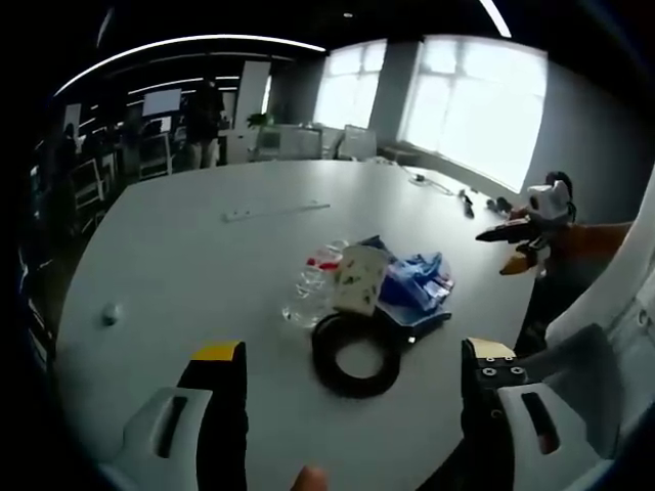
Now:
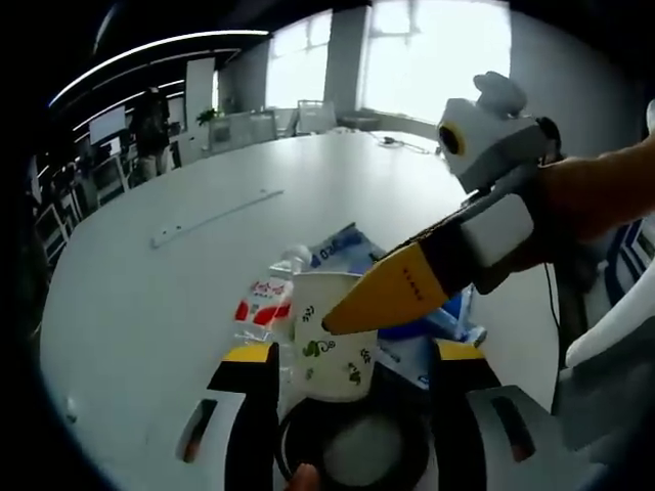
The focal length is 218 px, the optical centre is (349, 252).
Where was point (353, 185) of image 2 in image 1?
[383, 211]
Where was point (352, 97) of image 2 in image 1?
[395, 129]
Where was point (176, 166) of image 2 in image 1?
[221, 159]
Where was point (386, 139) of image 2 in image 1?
[417, 176]
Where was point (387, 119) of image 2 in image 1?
[423, 155]
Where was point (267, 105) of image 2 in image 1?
[315, 121]
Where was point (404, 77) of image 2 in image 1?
[445, 117]
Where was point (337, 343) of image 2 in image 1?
[362, 278]
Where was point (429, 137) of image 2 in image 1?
[458, 179]
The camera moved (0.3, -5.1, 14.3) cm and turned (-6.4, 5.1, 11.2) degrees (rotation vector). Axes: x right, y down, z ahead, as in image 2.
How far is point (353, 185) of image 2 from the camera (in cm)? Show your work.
Match in image 1: (383, 211)
Lens distortion: small
With the camera's turn undone = (383, 211) rotated by (6.4, -5.1, -11.2) degrees = (353, 182)
Disparity in y = 182 - 185 = -3 px, too small to triangulate
Depth ≈ 48.8 cm
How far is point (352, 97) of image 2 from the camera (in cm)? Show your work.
Match in image 1: (395, 129)
Lens distortion: too large to triangulate
Depth ≈ 223.2 cm
